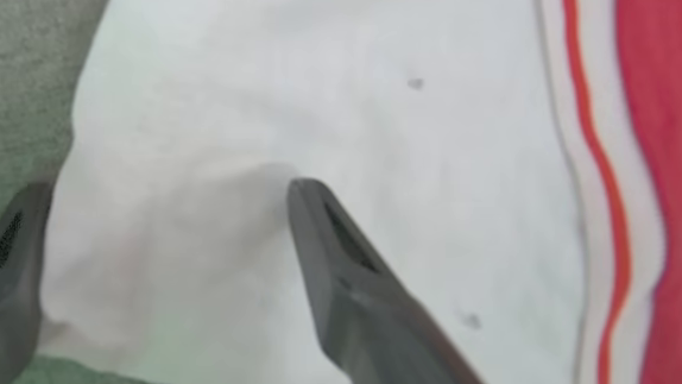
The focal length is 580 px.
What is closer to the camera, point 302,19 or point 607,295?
point 302,19

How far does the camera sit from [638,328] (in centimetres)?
15.4

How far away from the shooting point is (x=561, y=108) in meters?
0.138

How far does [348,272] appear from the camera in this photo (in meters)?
0.085

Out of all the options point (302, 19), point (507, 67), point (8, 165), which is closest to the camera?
point (8, 165)

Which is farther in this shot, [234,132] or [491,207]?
[491,207]

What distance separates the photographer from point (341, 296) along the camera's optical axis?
83mm

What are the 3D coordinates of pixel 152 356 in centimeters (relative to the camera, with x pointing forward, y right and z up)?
(10.0, -3.3, -2.9)

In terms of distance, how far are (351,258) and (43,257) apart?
0.046 metres

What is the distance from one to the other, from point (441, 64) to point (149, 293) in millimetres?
71

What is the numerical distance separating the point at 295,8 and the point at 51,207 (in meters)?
0.055

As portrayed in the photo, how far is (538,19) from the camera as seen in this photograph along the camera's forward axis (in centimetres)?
13.2

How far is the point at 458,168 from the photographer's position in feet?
0.418

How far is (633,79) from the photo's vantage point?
0.475ft

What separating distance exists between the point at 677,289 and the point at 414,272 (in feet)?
0.228

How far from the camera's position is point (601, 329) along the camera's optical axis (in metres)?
0.150

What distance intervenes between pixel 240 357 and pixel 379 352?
0.039 meters

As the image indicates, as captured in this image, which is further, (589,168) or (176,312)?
(589,168)

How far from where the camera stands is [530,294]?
0.463 ft

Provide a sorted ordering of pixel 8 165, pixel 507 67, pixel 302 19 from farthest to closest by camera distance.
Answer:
1. pixel 507 67
2. pixel 302 19
3. pixel 8 165

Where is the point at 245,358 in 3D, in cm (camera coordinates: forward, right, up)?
(10.8, -1.7, -3.1)

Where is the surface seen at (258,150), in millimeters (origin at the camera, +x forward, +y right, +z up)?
(105, -15, 7)
